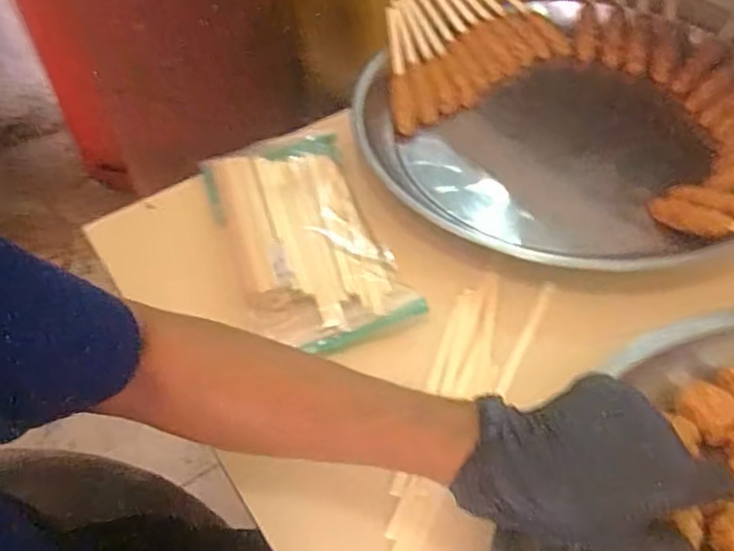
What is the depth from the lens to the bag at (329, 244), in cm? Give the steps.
Edge pixels: (262, 145), (353, 347)
Real span across the line of sight ≈ 19.9 cm
Span in the image = √((353 − 262)² + (347 − 145)²) = 222 px
Focal length ≈ 640 px
Depth = focal length × real span ÷ span in the image = 640 × 19.9 ÷ 222 = 57.4 cm
